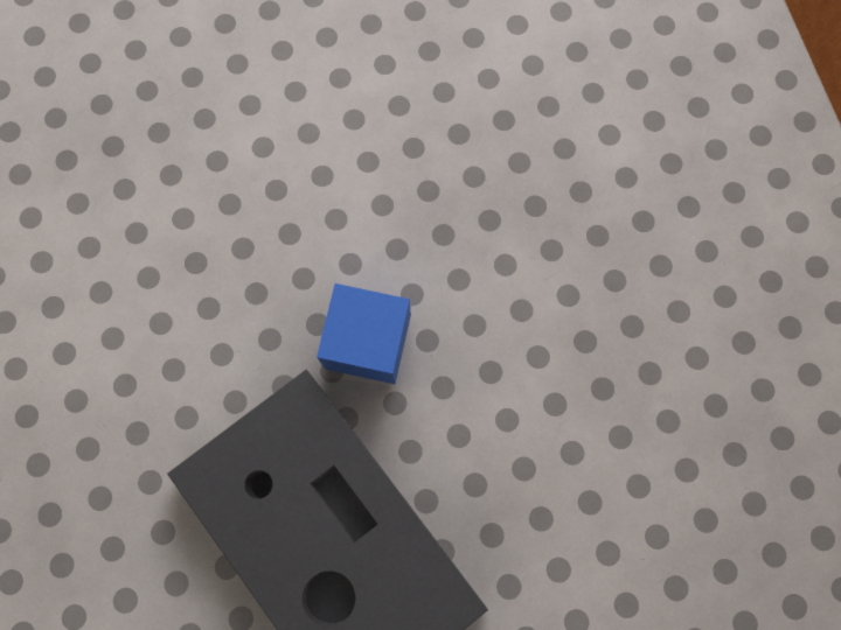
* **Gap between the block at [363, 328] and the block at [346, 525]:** 7 mm
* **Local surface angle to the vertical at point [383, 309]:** 90 deg
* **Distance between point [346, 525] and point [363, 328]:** 91 mm
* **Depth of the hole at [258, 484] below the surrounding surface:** 20 mm
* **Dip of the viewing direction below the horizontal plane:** 78 deg
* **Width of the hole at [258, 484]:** 13 mm
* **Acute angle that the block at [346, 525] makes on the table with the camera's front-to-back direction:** 36 deg
